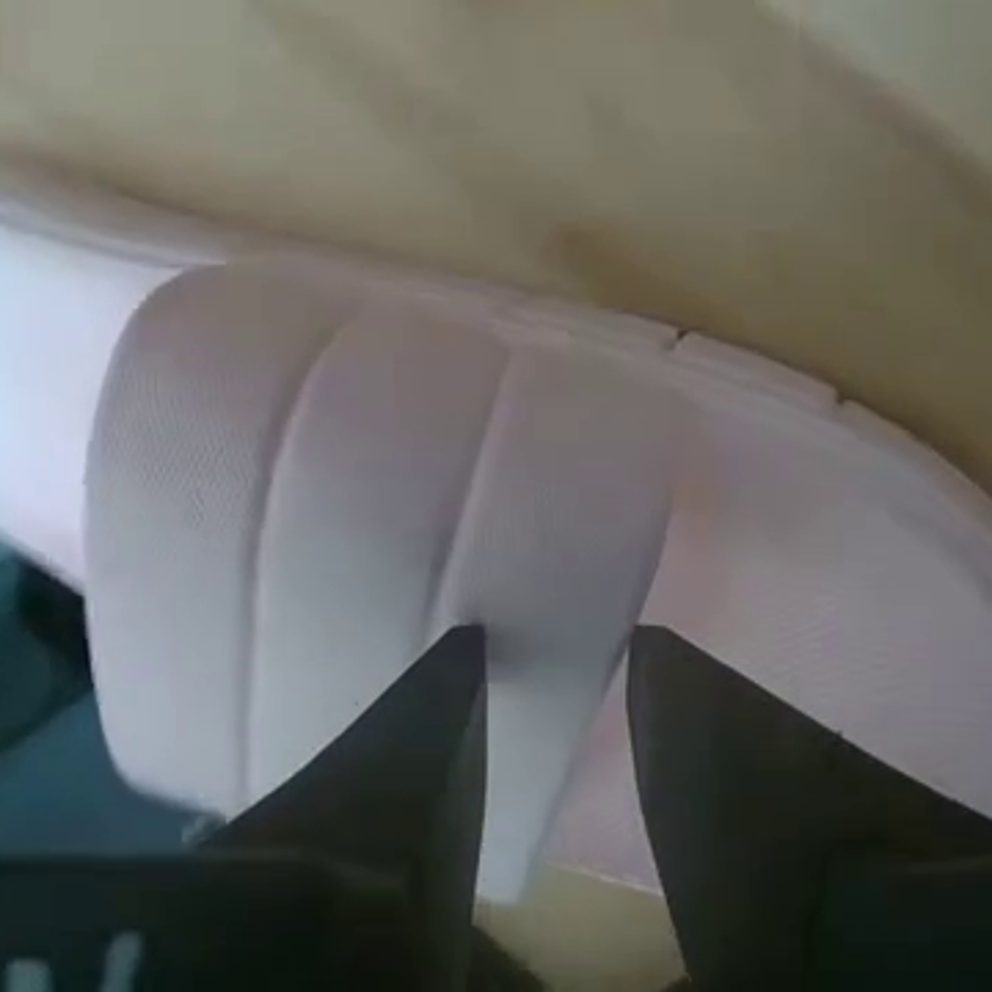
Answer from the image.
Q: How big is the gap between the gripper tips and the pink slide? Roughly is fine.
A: 4 centimetres.
